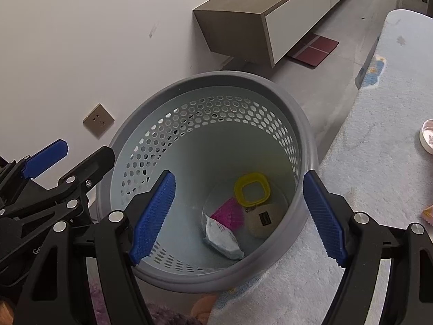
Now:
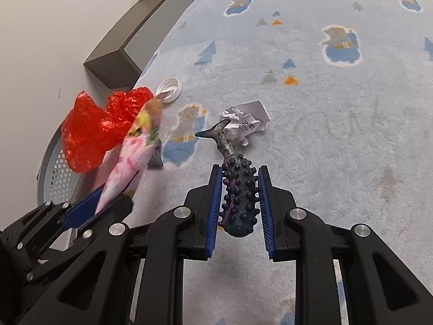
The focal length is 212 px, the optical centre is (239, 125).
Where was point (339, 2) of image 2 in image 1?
out of view
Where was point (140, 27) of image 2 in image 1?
[286, 1]
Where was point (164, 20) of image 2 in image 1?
[307, 5]
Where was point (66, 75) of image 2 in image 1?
[168, 14]
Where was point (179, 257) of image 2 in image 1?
on the gripper
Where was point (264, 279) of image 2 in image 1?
out of view
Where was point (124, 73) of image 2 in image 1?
[246, 43]
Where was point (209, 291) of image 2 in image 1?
out of view
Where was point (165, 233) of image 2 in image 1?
on the gripper
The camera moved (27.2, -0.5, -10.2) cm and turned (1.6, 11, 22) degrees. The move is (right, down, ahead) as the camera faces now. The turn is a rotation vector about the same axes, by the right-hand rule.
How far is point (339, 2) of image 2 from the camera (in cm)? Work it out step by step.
Match in image 1: out of view, so can't triangulate
Estimated depth: about 29.8 cm
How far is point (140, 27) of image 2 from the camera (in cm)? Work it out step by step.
Match in image 1: (286, 1)
Lens distortion: too large to triangulate
Estimated depth: about 70.2 cm
